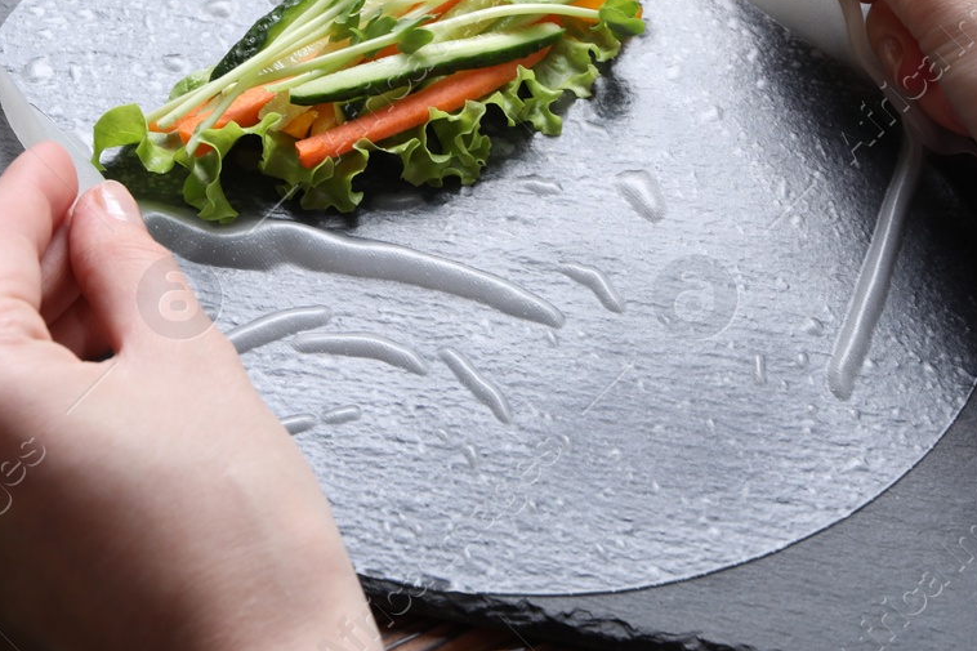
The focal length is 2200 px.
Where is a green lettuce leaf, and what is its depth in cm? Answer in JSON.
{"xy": [410, 150], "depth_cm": 44.4}
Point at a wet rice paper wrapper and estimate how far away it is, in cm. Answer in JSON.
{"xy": [541, 273], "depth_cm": 44.1}
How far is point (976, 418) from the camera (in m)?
0.428
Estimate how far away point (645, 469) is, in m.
0.417
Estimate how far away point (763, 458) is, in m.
0.420
